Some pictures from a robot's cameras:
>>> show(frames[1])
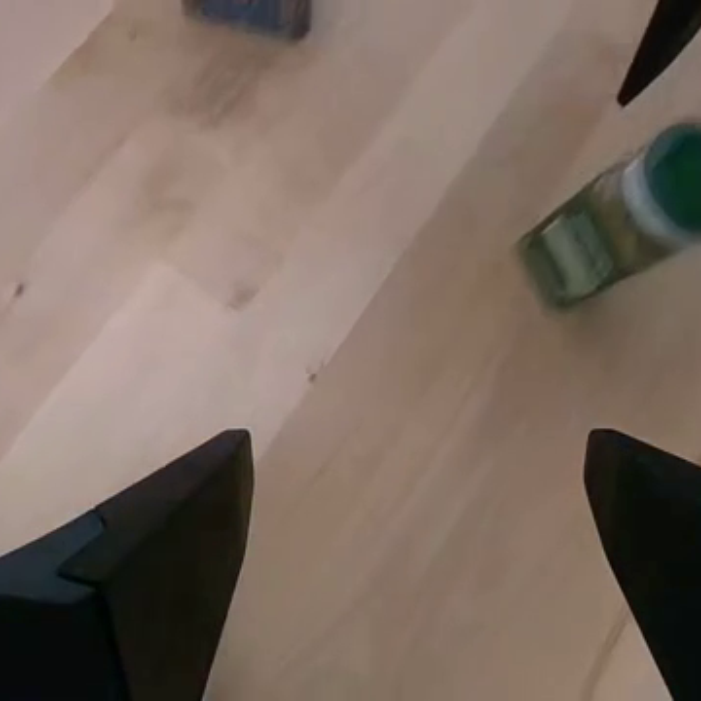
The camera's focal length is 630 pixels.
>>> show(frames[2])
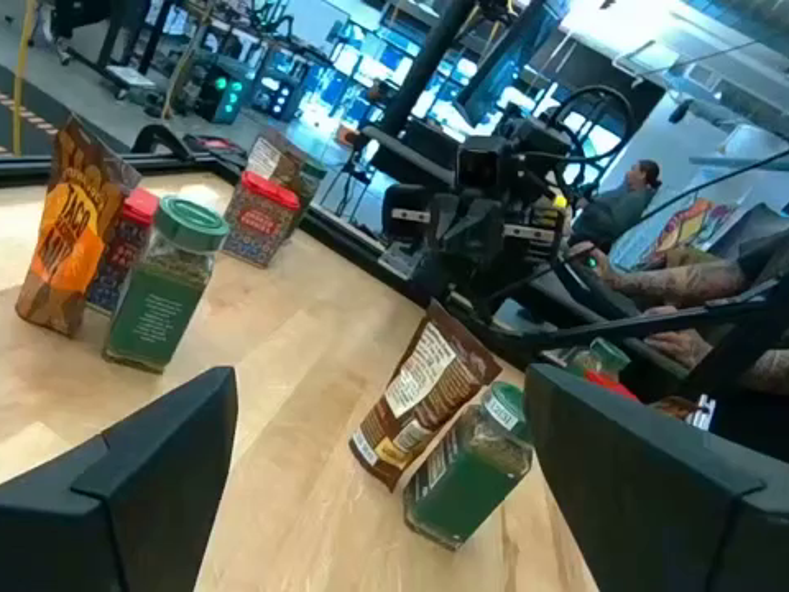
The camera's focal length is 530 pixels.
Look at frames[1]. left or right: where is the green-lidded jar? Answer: right
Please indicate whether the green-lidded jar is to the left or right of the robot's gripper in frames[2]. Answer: left
